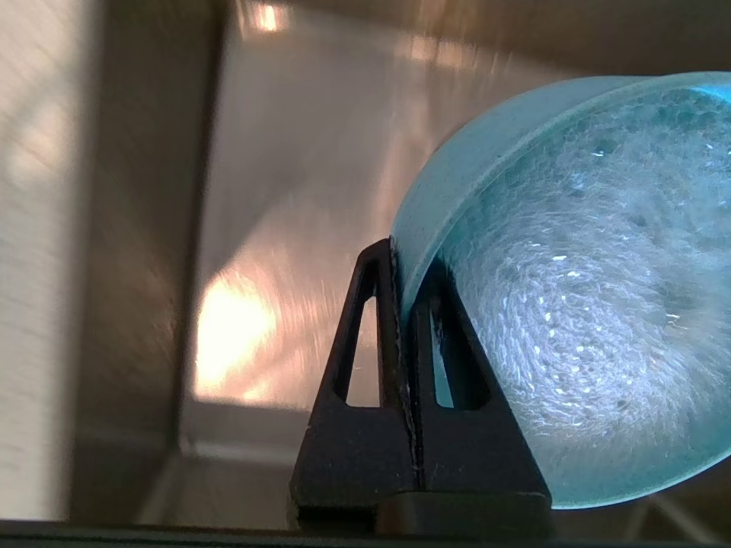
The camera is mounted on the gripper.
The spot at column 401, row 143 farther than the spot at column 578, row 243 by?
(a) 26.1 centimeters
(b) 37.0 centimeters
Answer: a
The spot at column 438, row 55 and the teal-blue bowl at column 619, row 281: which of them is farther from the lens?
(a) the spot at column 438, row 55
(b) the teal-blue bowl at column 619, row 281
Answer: a
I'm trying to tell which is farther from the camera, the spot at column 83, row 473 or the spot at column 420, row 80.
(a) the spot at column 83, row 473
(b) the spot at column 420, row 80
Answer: b
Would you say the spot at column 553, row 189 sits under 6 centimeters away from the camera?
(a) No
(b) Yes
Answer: a
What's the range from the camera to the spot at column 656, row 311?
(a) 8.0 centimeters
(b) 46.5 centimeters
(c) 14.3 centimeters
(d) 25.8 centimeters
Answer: c
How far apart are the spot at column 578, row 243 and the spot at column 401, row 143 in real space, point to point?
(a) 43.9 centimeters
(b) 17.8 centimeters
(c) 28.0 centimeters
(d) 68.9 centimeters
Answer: c
